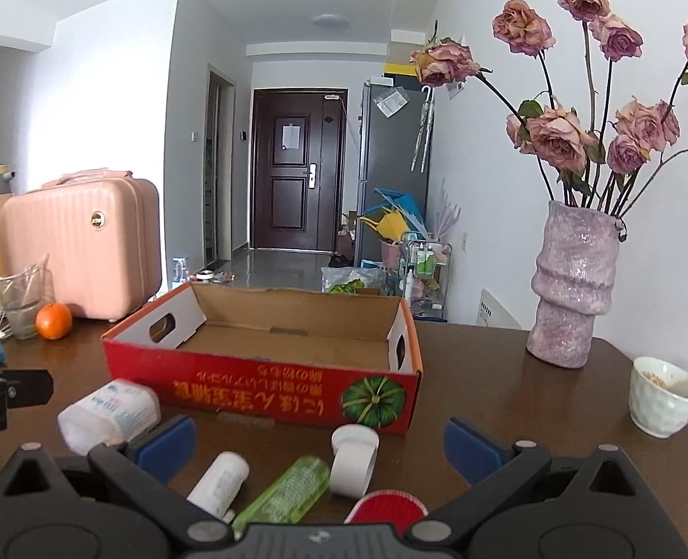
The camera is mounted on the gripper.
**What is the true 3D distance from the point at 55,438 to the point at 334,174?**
roughly 458cm

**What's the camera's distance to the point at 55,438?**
roughly 27cm

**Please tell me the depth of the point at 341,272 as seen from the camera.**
roughly 289cm

